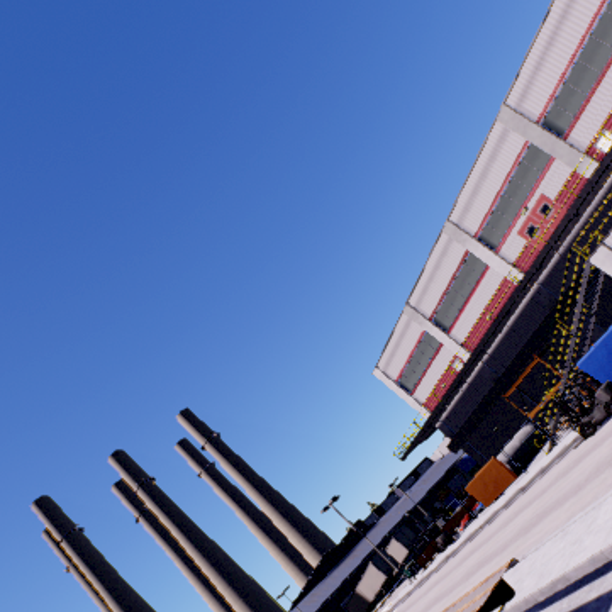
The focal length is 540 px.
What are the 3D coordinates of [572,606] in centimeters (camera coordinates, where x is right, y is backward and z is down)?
(533, -965, 596)

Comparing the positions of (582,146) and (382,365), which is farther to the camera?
(382,365)

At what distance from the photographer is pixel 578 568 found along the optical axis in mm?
9742

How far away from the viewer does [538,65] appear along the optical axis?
31514mm

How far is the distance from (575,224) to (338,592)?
6324cm

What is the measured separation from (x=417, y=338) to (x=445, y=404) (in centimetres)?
617

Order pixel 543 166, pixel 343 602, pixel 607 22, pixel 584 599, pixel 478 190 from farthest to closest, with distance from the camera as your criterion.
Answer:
pixel 343 602, pixel 478 190, pixel 543 166, pixel 607 22, pixel 584 599

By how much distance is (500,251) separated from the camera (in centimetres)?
3676

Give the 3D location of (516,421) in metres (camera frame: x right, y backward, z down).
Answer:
(16.63, -40.60, 9.15)

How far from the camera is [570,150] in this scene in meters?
31.5

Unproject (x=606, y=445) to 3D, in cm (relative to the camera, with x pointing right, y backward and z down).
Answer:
(1087, -1830, 503)

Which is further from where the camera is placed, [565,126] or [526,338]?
[526,338]

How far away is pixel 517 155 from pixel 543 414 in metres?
18.2

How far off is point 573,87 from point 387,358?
81.7 feet

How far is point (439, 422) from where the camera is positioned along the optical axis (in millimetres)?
46072

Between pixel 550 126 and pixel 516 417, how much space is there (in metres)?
20.7

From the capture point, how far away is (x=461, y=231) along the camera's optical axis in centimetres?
3805

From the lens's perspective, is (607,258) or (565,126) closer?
(607,258)

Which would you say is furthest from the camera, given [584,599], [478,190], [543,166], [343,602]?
[343,602]

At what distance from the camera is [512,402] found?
132ft

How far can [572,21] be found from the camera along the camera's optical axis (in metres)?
29.7

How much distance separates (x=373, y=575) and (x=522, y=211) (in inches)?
1928

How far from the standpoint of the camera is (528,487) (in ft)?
89.7
